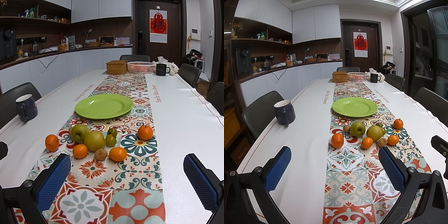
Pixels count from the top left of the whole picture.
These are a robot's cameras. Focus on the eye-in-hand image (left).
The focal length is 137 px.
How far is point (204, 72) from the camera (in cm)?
195.5
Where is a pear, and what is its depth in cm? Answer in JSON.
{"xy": [94, 141], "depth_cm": 29.0}
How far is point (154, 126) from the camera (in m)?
0.408
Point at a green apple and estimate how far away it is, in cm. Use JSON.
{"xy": [80, 133], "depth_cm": 31.9}
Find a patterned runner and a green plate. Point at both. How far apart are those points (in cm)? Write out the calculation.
Patterned runner: at (138, 205), depth ≈ 19.1 cm
Green plate: at (104, 106), depth ≈ 52.8 cm
Difference across the image ≈ 21.0 cm
Depth difference = 52.8 - 19.1 = 33.7 cm
Distance = √(difference across the image² + depth difference²) = √(21.0² + 33.7²) = 39.7 cm
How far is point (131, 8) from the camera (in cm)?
165.8
